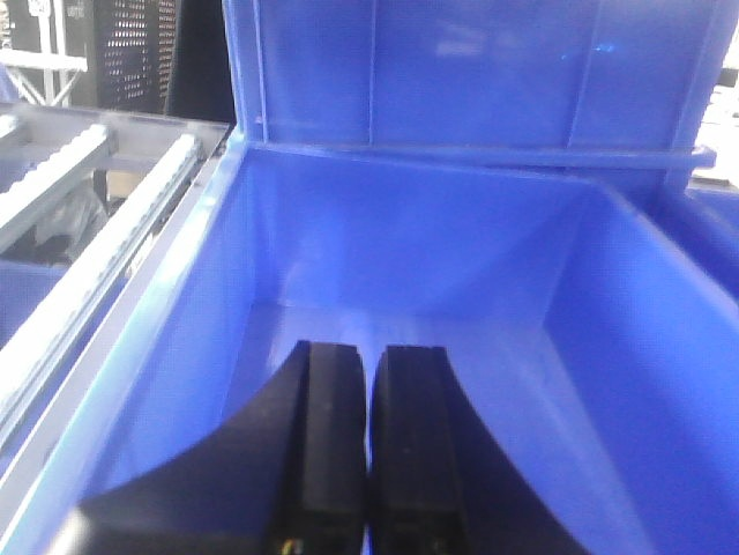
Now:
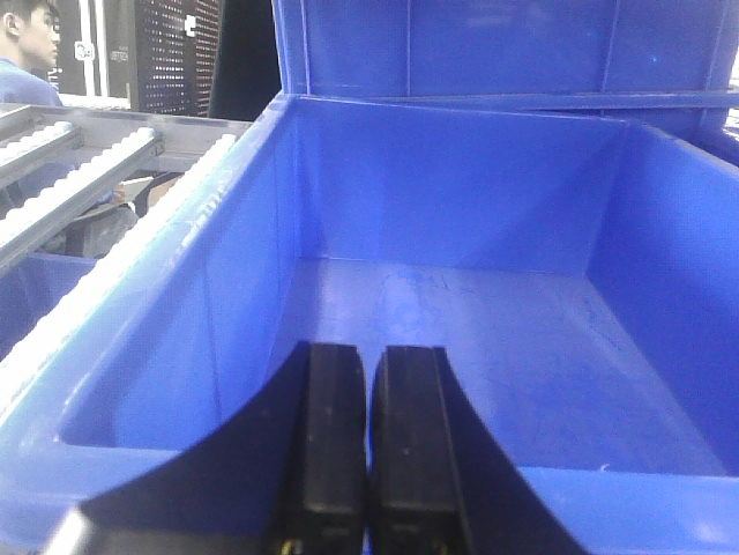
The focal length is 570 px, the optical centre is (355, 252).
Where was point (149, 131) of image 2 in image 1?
[102, 129]
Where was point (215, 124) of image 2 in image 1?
[172, 124]
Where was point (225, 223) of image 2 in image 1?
[160, 360]
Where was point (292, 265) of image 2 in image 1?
[246, 316]
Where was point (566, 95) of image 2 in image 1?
[531, 150]
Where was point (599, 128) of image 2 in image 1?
[563, 188]
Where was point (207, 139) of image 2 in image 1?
[164, 139]
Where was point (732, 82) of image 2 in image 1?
[699, 142]
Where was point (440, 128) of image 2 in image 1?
[402, 181]
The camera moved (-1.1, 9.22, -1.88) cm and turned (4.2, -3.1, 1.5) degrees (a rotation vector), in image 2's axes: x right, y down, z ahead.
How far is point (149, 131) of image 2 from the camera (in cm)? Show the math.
Same point in image 1: (102, 129)
Lens distortion: small
With the camera's turn undone = (102, 129) rotated by (-4.2, 3.1, -1.5) degrees = (138, 180)
Disparity in y = 180 - 131 = 49 px
Pixels from centre = 180 - 252 = -72 px
Depth = (focal length × move down - pixels from centre × move ahead) / disparity = (570 × 9.22 - (-72) × (-1.88)) / 49 = (5255.4 - 135.36) / 49 = 5120.04 / 49 = 104.5 cm
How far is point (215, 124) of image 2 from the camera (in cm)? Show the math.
Same point in image 1: (172, 124)
Lens distortion: small
With the camera's turn undone = (172, 124) rotated by (-4.2, 3.1, -1.5) degrees = (205, 173)
Disparity in y = 173 - 124 = 49 px
Pixels from centre = 173 - 252 = -79 px
Depth = (focal length × move down - pixels from centre × move ahead) / disparity = (570 × 9.22 - (-79) × (-1.88)) / 49 = (5255.4 - 148.52) / 49 = 5106.88 / 49 = 104.2 cm
